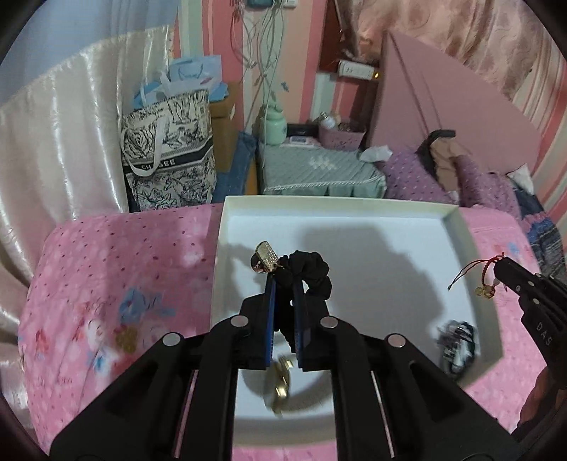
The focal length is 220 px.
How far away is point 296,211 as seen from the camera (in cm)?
24.8

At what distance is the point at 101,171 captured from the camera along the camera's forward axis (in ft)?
0.96

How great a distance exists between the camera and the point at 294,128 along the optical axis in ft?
2.91

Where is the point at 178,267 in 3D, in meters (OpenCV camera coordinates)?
(-0.108, 0.042, 0.205)

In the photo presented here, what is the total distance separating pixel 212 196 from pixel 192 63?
49.5cm

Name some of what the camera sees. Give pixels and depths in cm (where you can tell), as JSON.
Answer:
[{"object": "gold rhinestone charm", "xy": [266, 255], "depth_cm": 12.4}, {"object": "white tray", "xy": [227, 227], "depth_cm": 22.8}, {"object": "black scrunchie", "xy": [312, 275], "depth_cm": 11.7}, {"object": "dark patterned band", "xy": [457, 344]}, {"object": "bracelet", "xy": [484, 273]}]

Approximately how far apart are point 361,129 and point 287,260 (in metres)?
0.92

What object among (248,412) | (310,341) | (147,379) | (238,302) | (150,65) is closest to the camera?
(147,379)

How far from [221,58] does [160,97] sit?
304 mm

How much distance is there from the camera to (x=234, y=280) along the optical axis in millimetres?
207

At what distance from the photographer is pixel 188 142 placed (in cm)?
46.6

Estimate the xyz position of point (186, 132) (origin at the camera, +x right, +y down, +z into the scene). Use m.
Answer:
(-0.229, -0.223, 0.450)

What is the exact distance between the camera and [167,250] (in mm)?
210

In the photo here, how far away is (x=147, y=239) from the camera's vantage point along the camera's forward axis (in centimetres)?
21.9

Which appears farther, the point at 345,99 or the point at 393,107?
the point at 345,99

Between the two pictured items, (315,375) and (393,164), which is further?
(393,164)

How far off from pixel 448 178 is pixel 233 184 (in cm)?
87.2

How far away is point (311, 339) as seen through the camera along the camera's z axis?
0.219 feet
